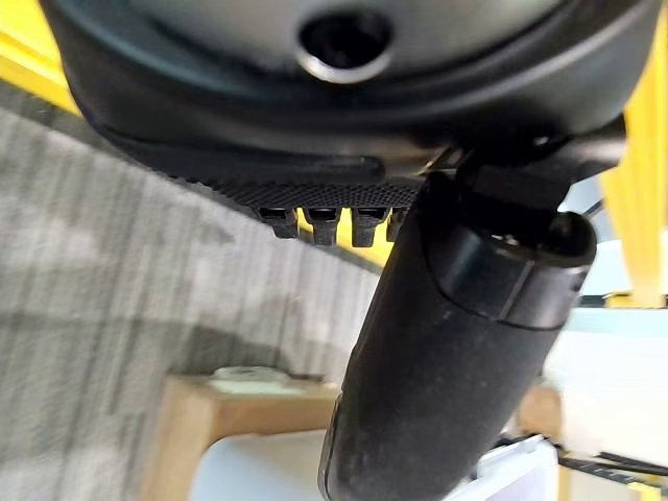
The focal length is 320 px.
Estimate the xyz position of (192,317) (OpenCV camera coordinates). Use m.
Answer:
(-0.260, 0.092, 0.531)

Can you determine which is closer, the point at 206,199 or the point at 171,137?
the point at 171,137

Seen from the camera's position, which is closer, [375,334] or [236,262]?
[375,334]

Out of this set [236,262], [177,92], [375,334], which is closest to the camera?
[177,92]

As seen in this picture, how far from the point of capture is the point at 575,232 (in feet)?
0.215

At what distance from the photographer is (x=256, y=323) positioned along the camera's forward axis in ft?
2.011

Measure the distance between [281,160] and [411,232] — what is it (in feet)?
0.099

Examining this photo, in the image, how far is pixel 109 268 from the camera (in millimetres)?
455

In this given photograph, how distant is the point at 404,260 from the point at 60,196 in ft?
1.742

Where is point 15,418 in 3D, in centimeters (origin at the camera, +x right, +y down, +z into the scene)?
(-41.1, 19.2, 38.4)

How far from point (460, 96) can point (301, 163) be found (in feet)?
0.098

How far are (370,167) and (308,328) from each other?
2.196 ft

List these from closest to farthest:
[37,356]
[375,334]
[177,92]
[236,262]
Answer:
[177,92] → [375,334] → [37,356] → [236,262]

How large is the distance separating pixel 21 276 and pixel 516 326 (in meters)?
0.548

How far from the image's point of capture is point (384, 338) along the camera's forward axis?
0.240 ft

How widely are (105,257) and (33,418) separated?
219 mm

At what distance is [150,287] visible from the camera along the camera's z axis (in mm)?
491

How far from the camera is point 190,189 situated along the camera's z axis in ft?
1.737

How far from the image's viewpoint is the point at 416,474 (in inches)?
3.16

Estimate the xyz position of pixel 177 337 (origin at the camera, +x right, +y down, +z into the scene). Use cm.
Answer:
(-27.6, 12.2, 51.6)

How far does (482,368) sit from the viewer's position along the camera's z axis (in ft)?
0.215

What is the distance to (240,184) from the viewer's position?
75 mm
